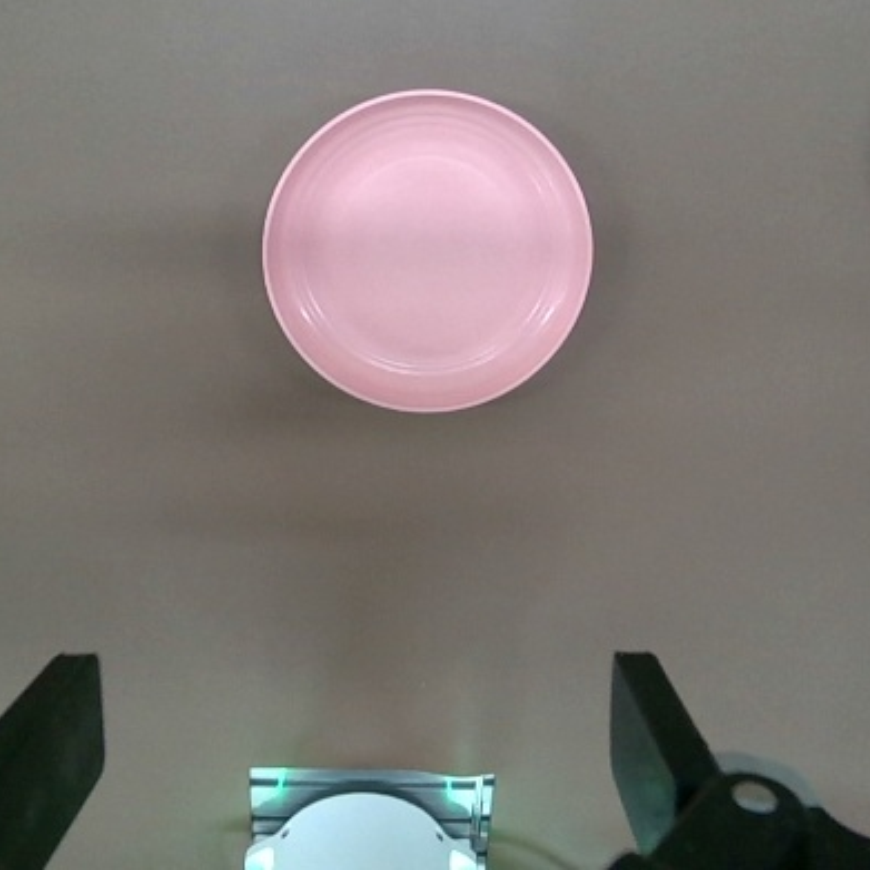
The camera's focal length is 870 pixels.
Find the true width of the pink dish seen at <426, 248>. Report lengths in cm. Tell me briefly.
Close to 19.8 centimeters.
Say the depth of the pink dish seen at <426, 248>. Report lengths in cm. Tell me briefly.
About 53.6 centimeters.
